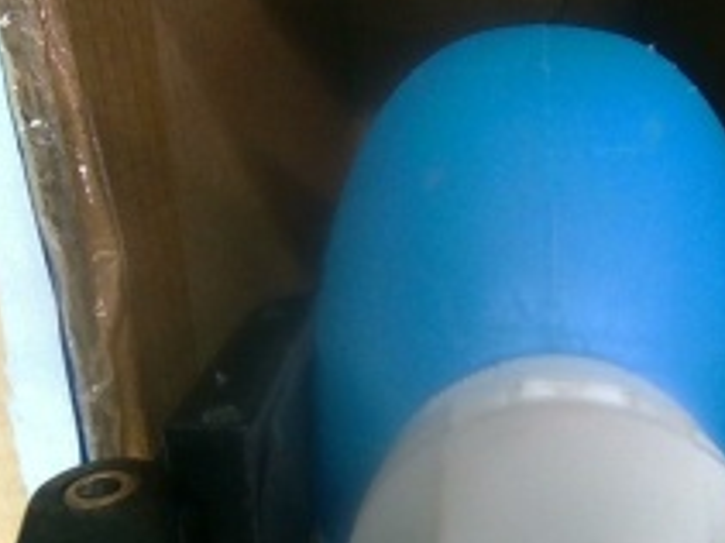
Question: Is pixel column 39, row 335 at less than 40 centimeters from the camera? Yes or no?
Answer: yes

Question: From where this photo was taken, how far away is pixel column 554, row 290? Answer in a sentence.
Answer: It's about 7.5 centimeters away.

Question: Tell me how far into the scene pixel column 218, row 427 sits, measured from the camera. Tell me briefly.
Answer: Approximately 7.2 centimeters.

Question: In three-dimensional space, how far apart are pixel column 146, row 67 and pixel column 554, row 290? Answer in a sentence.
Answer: My estimate is 6.2 centimeters.

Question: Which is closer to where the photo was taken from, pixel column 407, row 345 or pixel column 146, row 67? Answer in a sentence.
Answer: Pixel column 407, row 345 is nearer.

